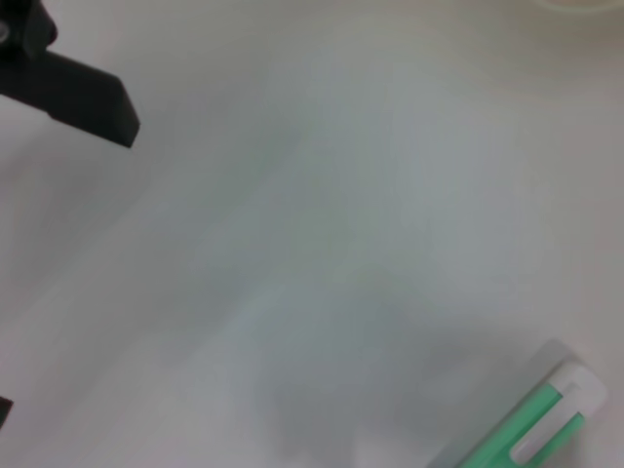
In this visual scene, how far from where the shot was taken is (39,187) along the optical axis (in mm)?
233

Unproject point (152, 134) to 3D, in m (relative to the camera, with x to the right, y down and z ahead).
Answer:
(-0.065, -0.039, 0.231)

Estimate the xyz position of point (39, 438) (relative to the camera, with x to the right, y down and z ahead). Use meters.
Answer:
(-0.101, 0.073, 0.216)

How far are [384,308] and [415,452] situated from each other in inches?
1.91

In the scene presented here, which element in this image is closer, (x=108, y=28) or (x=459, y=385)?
(x=459, y=385)

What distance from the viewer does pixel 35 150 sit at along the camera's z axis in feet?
0.775

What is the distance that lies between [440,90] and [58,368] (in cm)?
17.4

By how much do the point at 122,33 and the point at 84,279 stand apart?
0.100 m

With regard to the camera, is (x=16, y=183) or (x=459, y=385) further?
(x=16, y=183)

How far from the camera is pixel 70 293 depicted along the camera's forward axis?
22.3 cm

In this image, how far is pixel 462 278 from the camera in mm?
206

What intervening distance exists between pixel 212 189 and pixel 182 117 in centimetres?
3.2

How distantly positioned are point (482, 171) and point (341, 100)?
0.058 m

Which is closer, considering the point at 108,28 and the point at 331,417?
the point at 331,417

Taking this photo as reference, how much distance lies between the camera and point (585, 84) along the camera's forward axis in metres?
0.213

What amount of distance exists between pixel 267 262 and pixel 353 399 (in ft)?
0.187

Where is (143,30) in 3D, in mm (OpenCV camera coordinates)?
(-70, -82, 239)

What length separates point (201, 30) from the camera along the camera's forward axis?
0.236 m

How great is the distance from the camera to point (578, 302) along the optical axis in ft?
0.657

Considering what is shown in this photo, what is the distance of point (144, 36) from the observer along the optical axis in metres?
0.239

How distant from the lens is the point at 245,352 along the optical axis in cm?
21.1
